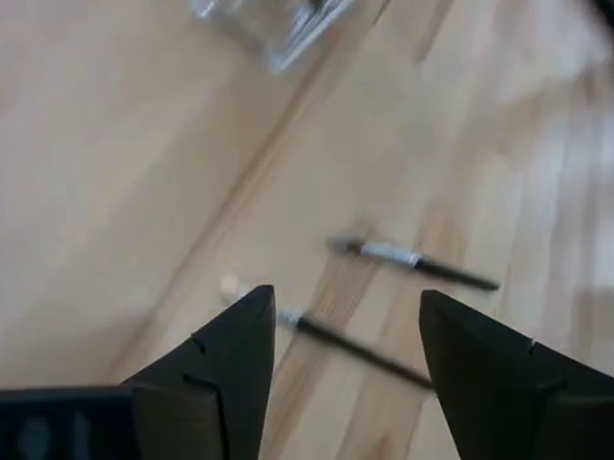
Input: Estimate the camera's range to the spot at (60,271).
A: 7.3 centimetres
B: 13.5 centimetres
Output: B
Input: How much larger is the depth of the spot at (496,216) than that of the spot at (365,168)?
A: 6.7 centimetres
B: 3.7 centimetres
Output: A
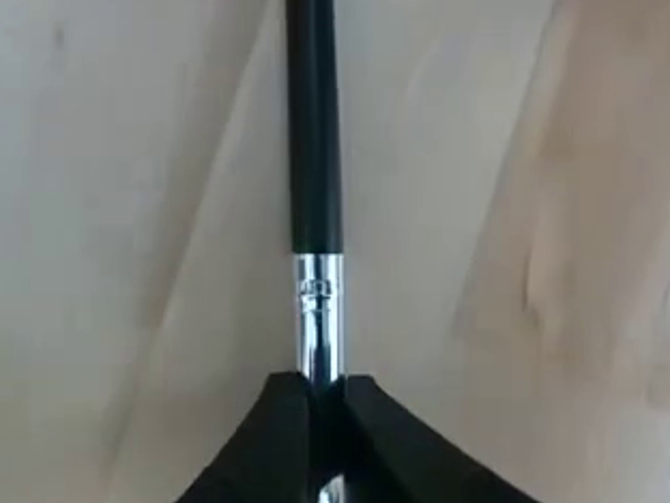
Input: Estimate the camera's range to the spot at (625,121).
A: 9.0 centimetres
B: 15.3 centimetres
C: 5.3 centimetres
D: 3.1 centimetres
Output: A
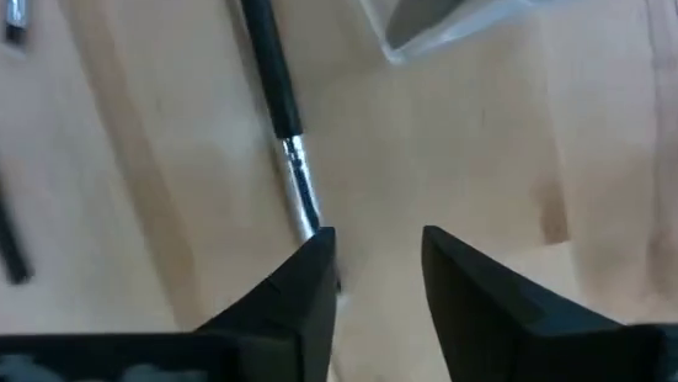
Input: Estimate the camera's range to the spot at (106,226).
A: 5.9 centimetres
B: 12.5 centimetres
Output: B
